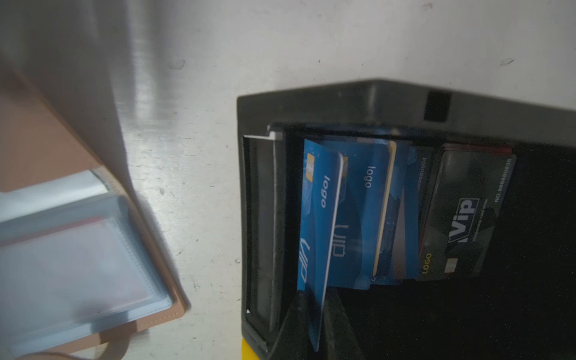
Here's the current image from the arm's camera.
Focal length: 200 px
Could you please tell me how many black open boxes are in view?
There is one black open box in view.
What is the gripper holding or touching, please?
A blue VIP card.
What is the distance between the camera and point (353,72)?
12.5 centimeters
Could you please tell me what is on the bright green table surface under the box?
The surface is actually whitish-grey rather than bright green, and a black box and a tan holder with clear plastic sleeves rest on it.
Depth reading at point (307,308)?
8.6 centimeters
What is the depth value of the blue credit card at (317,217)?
7.9 centimeters
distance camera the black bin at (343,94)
5.5 centimeters
